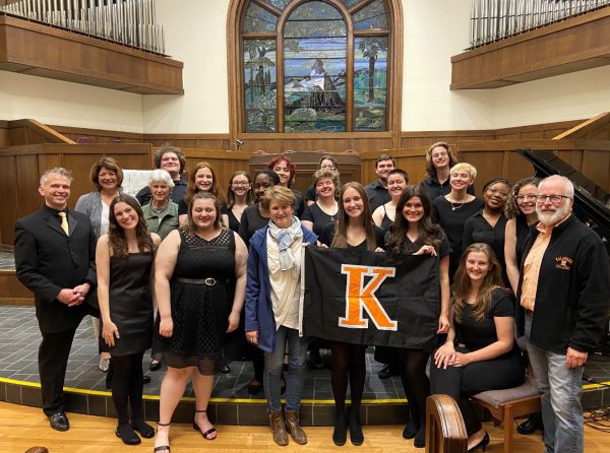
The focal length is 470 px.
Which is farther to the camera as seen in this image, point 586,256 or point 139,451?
point 139,451

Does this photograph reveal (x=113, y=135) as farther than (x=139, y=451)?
Yes

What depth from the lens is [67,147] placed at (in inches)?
260

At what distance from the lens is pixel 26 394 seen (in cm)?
342

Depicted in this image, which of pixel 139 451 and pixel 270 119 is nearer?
pixel 139 451

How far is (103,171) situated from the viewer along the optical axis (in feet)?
10.8

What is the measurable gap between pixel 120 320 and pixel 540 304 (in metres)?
2.32

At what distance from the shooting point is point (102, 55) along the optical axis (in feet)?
27.1

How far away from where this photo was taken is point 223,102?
378 inches

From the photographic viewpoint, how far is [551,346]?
2332mm

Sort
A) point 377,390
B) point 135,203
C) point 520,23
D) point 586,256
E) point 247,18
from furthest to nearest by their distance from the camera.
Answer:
point 247,18, point 520,23, point 377,390, point 135,203, point 586,256

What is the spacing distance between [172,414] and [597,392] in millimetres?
2928

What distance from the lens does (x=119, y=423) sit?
293 centimetres

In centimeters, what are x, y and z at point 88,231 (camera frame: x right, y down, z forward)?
(-143, 3, 309)

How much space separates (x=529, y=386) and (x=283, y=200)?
1.77m

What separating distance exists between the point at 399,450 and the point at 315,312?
0.97 m

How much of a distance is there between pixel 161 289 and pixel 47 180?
1.05 metres

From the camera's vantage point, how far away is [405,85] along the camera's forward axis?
9.33 meters

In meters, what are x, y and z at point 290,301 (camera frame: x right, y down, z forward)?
(-0.09, 0.45, 2.83)

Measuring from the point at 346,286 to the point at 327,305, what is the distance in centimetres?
16

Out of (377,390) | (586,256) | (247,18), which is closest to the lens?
(586,256)

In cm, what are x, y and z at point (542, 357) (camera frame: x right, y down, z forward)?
(126, 69, 248)

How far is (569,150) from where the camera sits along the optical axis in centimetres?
582
